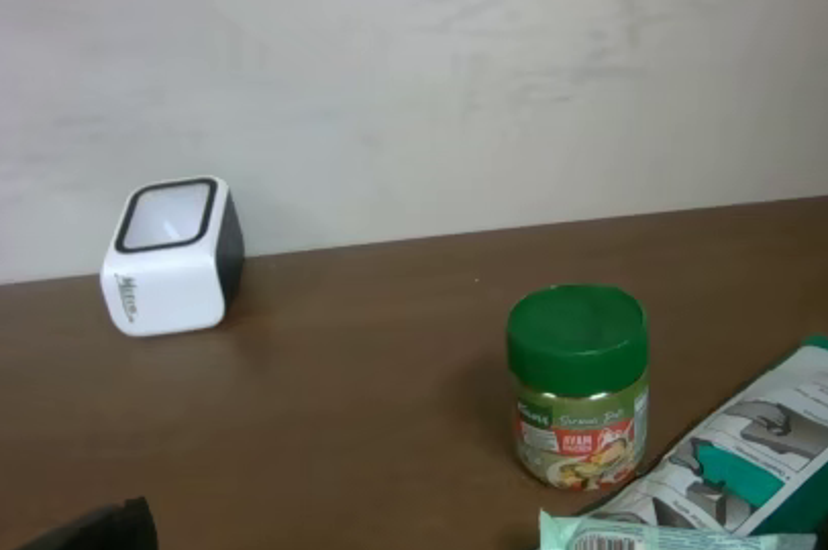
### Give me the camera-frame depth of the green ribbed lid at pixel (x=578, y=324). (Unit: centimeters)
I'd say 30.1 cm.

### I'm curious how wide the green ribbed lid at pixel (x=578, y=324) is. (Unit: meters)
Something like 0.061 m.

